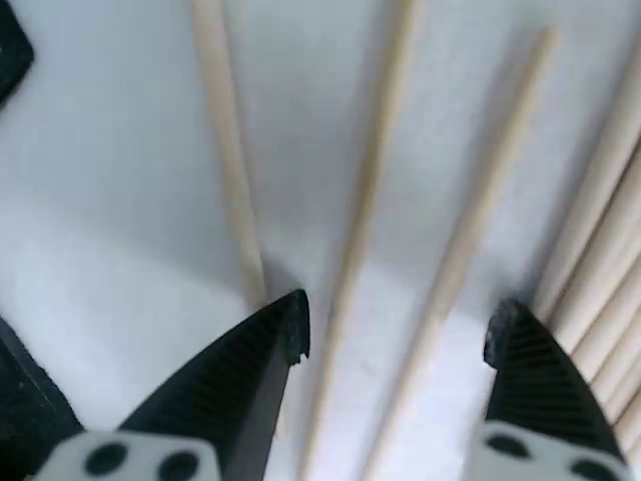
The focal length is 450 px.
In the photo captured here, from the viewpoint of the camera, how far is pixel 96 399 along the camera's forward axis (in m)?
0.179

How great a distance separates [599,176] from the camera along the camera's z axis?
0.356ft

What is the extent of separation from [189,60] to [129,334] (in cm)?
9.7

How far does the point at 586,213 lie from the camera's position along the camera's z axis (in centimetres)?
11.4

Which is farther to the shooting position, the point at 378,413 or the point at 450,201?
the point at 378,413

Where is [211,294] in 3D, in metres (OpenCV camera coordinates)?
(-0.033, 0.019, 0.146)

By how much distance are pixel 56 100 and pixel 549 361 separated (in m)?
0.133

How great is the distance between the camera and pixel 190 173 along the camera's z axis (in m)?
0.124

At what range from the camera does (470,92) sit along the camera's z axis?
10.6cm

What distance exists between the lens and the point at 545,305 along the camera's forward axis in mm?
130

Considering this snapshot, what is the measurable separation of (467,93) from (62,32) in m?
0.096

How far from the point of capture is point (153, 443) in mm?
74

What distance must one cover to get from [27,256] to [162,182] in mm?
56

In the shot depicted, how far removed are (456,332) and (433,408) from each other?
0.122 ft

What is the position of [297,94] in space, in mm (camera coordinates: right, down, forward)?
(-4, -34, 110)

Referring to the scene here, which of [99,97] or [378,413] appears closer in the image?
[99,97]

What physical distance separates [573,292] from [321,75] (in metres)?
0.089

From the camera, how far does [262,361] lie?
102mm

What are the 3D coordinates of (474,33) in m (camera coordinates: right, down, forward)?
(0.035, -0.043, 0.099)

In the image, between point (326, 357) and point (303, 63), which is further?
point (326, 357)

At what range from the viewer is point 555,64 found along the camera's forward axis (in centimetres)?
10.1
